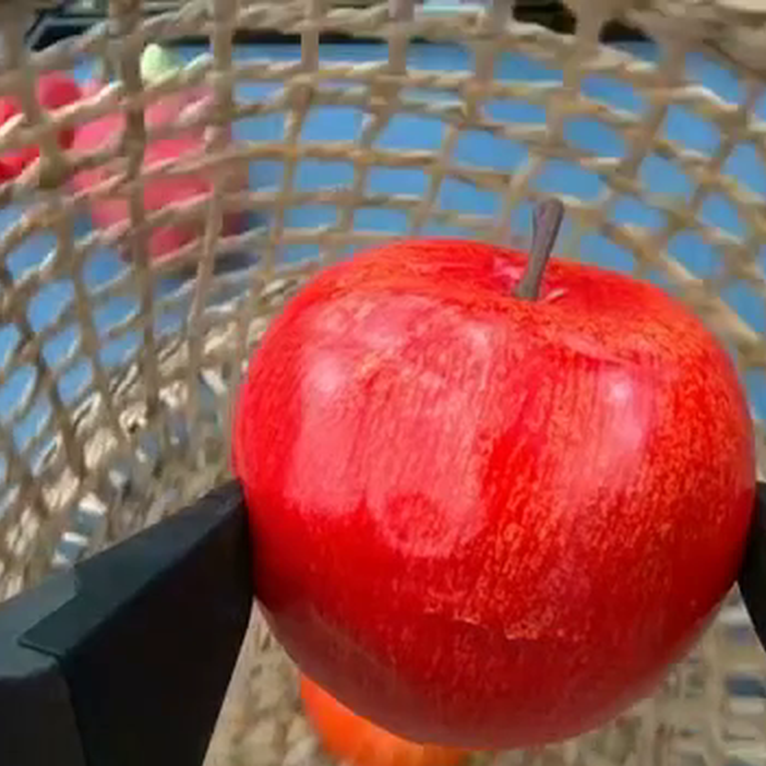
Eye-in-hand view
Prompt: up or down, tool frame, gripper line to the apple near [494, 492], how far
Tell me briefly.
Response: It's 16 millimeters up.

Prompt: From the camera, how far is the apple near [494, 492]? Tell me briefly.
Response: 84 millimeters from the camera.

